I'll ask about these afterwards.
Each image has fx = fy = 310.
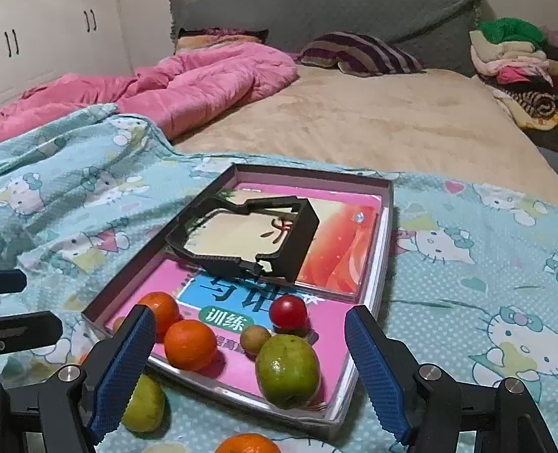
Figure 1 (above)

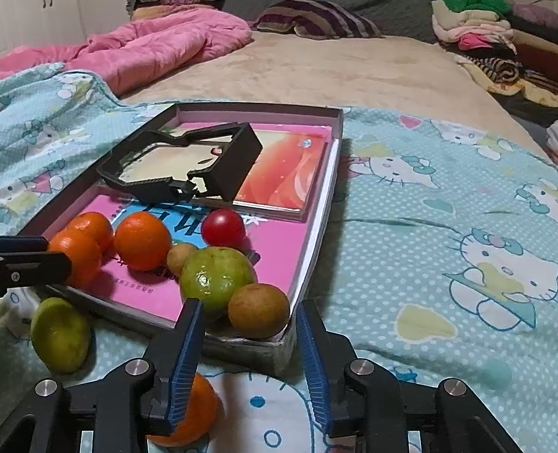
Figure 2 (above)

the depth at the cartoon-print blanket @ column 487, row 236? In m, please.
0.214
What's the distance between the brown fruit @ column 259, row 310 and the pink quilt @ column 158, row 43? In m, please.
0.870
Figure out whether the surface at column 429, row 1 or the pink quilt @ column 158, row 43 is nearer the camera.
pink quilt @ column 158, row 43
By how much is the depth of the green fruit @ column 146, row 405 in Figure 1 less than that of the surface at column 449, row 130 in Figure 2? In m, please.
0.201
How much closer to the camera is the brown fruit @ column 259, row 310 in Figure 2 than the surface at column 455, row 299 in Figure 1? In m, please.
0.116
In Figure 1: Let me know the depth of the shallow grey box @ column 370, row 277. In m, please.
0.273
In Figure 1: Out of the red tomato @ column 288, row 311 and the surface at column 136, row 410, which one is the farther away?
red tomato @ column 288, row 311
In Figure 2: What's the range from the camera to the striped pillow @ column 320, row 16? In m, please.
1.173
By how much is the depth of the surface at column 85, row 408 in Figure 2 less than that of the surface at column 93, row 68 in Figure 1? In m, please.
2.047
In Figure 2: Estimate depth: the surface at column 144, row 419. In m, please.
0.059
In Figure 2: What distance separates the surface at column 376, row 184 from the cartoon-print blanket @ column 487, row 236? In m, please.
0.111
